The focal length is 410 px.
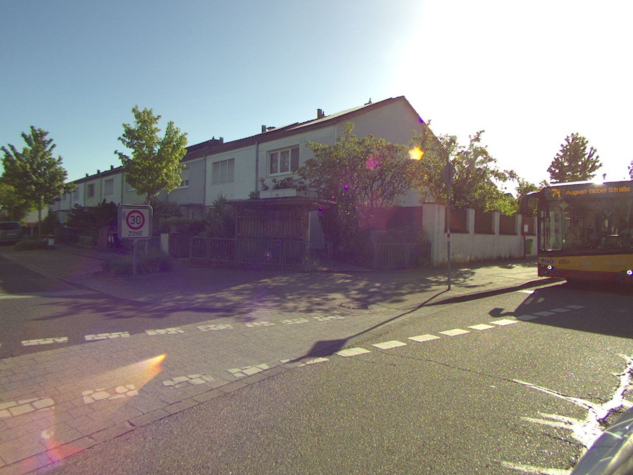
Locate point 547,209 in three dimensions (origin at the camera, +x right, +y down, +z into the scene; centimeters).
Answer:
(676, -79, 1251)

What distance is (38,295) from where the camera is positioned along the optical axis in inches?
315

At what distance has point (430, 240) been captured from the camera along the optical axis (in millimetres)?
15427

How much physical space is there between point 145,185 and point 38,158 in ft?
56.3

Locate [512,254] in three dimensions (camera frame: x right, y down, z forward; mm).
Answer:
(9321, 784, 20178)

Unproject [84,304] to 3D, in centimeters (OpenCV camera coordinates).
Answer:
(-425, 118, 724)

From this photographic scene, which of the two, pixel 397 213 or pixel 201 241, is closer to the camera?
pixel 201 241

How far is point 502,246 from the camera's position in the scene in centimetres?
1935

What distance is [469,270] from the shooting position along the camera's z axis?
14202mm

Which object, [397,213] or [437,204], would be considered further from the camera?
[397,213]

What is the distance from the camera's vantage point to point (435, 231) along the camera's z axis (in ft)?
50.6

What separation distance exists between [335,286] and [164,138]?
24.7 feet

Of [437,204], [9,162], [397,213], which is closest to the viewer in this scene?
[437,204]

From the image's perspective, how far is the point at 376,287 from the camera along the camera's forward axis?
34.0 feet

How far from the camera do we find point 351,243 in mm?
17151

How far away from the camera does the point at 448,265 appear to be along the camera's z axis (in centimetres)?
1523

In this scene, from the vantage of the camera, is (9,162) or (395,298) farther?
(9,162)

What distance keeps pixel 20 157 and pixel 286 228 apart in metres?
20.7

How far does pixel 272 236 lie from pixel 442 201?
7.39m

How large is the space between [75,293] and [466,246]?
14.0 m

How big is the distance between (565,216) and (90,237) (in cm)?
2463

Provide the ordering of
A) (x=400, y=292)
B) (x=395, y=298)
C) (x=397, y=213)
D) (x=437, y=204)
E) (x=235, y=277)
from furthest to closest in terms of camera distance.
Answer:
(x=397, y=213)
(x=437, y=204)
(x=235, y=277)
(x=400, y=292)
(x=395, y=298)

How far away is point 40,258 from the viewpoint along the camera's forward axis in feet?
62.9
